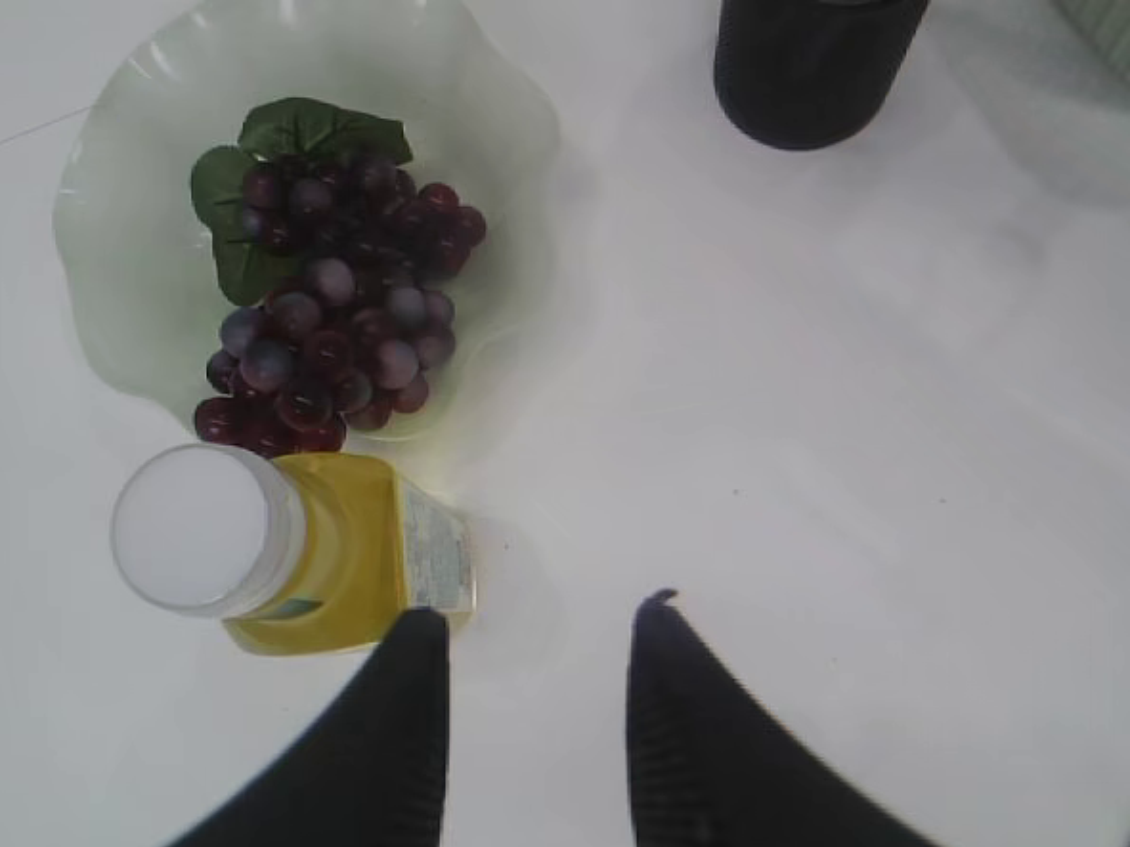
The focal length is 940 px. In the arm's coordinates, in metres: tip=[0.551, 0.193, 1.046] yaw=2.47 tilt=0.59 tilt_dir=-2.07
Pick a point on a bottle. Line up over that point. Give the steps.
Bottle: pixel (320, 564)
Going straight down, the gripper lands at: (606, 649)
Offset right in the picture: about -0.068 m
Offset up in the picture: about 0.023 m
Picture right, in the arm's axes = (cos(yaw), sin(yaw)) = (cos(2.47), sin(2.47)) = (-0.783, 0.622)
Picture up, in the arm's axes = (-sin(yaw), cos(yaw)) = (-0.622, -0.783)
Move = offset right * picture right + offset up * picture up = -0.068 * (-0.783, 0.622) + 0.023 * (-0.622, -0.783) = (0.039, -0.060) m
Target = tip + move = (0.551, 0.193) + (0.039, -0.060) = (0.590, 0.133) m
Length of the move = sqrt(0.039^2 + (-0.060)^2) = 0.072 m
Already lined up (within 0.02 m)? 0.072 >= 0.02, so no
